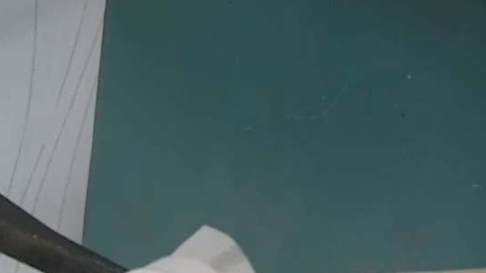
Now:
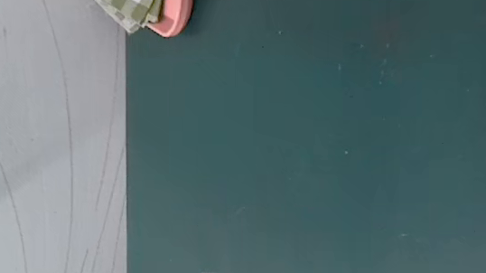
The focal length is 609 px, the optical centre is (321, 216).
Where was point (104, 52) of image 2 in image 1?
out of view
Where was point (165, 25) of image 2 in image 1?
out of view
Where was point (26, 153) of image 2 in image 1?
out of view
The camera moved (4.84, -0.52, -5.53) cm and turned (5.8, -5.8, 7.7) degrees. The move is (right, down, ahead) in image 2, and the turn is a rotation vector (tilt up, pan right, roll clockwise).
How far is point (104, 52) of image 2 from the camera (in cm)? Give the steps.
In image 1: out of view, so can't triangulate
Estimated depth ≈ 66.1 cm
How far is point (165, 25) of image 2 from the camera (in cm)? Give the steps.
In image 1: out of view, so can't triangulate
Estimated depth ≈ 50.2 cm
